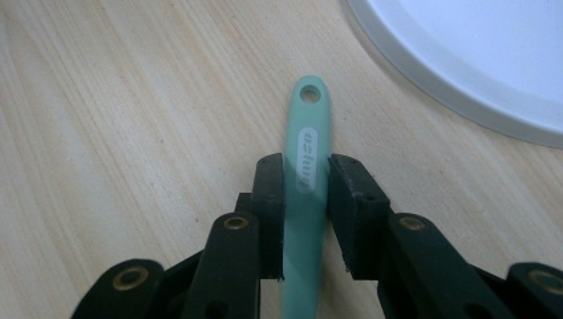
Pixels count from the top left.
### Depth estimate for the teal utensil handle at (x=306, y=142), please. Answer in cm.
The distance from the camera to the teal utensil handle at (x=306, y=142) is 9.3 centimetres.

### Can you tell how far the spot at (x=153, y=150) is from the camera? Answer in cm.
In camera coordinates, the spot at (x=153, y=150) has a depth of 11.8 centimetres.

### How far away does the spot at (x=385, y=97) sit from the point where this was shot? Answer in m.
From where the picture was taken, the spot at (x=385, y=97) is about 0.118 metres away.

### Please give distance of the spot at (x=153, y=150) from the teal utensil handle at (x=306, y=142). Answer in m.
The spot at (x=153, y=150) and the teal utensil handle at (x=306, y=142) are 0.065 metres apart.

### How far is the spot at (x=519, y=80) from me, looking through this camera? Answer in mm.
The camera sees the spot at (x=519, y=80) at a depth of 107 millimetres.

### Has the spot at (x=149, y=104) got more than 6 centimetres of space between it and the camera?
yes

